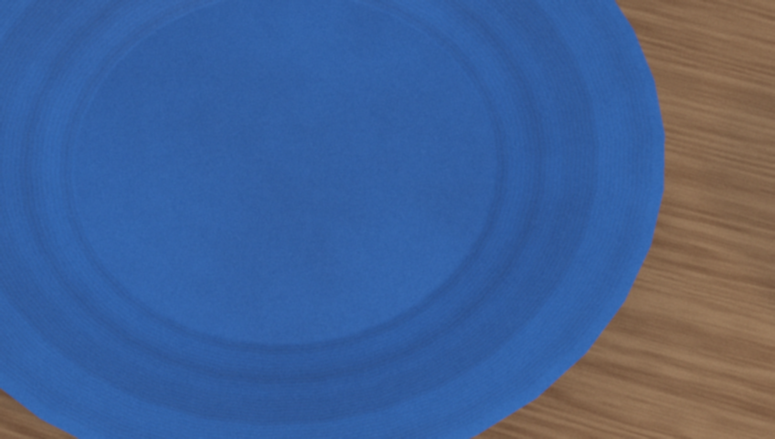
The distance from the camera to the point at (192, 208) is 366 millimeters.
A string stretched from the point at (414, 326) to the point at (158, 191) would measure 78 millimeters.
The camera is separated from the point at (414, 326) by 348 millimeters.
The point at (158, 191) is at a depth of 369 millimeters.
In camera coordinates, the point at (173, 24) has a depth of 397 millimeters.
Relative to the camera, the point at (90, 90) sits at a depth of 384 millimeters.
Measured from the camera, the point at (193, 325) is 349 millimeters away.
From the viewpoint of this photo, the point at (230, 45) is 394 millimeters away.
